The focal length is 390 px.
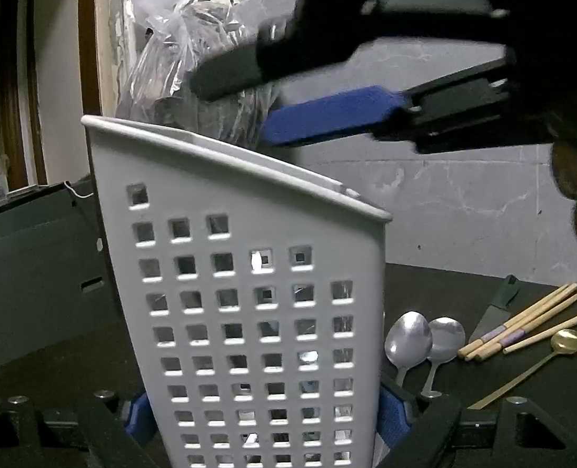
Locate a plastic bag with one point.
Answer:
[190, 66]

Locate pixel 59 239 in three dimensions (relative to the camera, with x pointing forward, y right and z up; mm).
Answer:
(898, -588, 0)

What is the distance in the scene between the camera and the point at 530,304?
354mm

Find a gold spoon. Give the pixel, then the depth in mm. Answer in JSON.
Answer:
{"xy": [566, 342], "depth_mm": 252}

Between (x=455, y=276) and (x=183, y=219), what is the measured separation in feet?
1.481

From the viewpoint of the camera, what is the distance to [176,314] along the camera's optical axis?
0.085 meters

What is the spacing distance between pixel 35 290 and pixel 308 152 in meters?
0.759

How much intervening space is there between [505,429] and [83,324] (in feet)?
3.604

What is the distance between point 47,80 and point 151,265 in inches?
64.67

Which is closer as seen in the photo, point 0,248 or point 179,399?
point 179,399

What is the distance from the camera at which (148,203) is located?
7.8 cm

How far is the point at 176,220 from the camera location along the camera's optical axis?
79 mm

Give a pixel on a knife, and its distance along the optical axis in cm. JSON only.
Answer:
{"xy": [498, 305], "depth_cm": 35.0}

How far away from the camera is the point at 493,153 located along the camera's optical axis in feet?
1.383

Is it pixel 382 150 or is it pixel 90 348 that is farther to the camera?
pixel 382 150

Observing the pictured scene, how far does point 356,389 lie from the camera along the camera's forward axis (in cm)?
9.2

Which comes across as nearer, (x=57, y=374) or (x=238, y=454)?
(x=238, y=454)

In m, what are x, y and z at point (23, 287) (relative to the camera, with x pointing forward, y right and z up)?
(0.819, -0.658, -0.116)

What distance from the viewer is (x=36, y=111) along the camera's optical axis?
140.0 cm

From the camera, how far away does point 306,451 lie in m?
0.096
